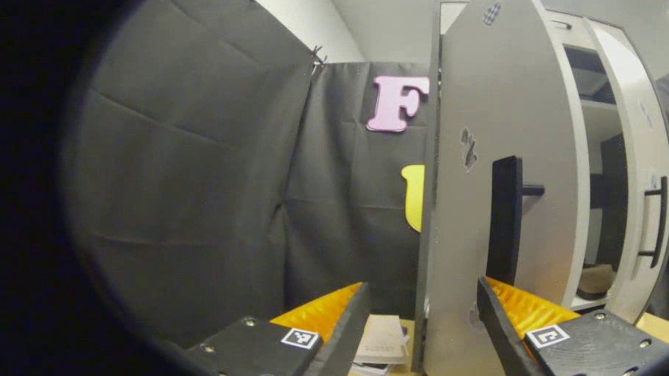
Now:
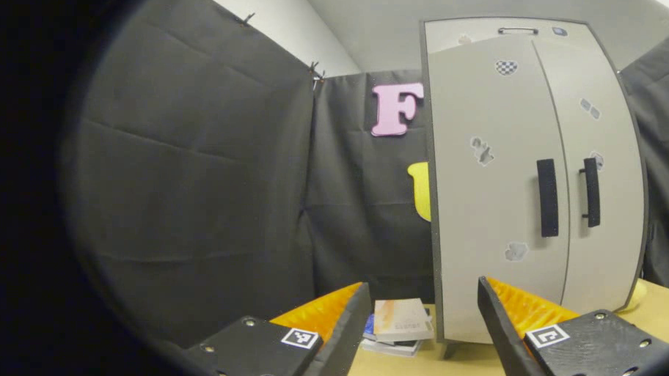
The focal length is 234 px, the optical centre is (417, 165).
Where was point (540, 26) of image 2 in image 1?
[573, 21]
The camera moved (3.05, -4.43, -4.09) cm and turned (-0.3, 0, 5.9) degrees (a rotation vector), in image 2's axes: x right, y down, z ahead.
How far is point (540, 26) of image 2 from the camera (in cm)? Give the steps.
Match in image 1: (573, 21)
Lens distortion: too large to triangulate
Estimated depth ≈ 45.1 cm
